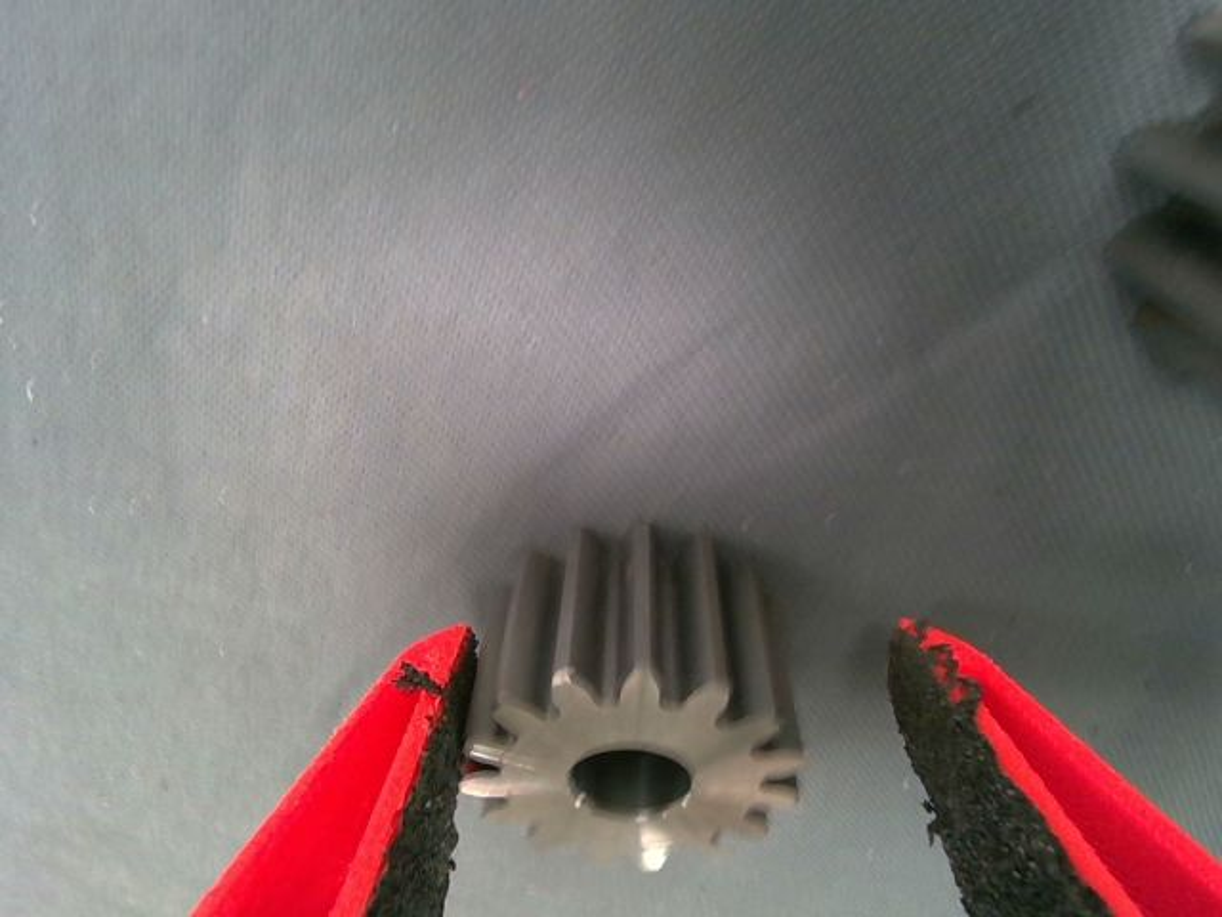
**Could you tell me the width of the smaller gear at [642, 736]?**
3.7 centimetres

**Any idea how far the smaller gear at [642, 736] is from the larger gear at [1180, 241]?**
7.4 centimetres

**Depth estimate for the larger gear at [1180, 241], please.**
7.2 centimetres

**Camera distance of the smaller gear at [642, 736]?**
7.8 centimetres

